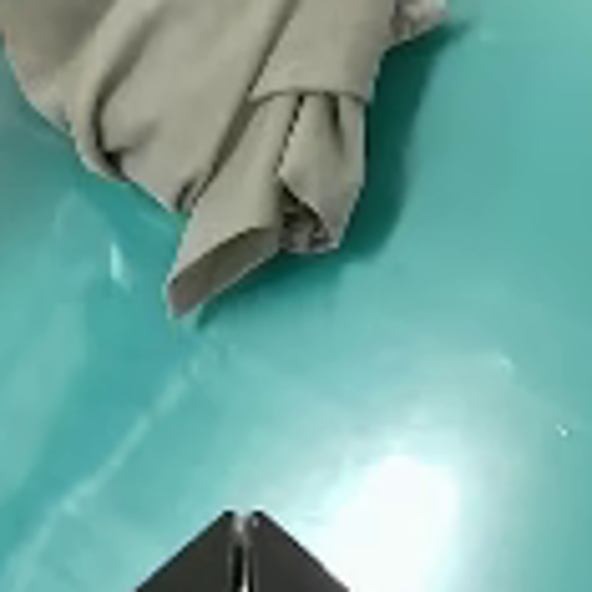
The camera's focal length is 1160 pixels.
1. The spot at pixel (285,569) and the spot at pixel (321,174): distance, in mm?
304 mm
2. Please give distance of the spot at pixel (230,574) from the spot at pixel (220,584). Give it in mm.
4 mm
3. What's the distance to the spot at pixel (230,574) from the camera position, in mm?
141 mm
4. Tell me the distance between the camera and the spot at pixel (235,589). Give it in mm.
140 mm
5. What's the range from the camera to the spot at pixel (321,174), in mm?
435 mm
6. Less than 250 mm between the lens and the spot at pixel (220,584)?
yep
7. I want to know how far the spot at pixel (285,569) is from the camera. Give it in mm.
142 mm
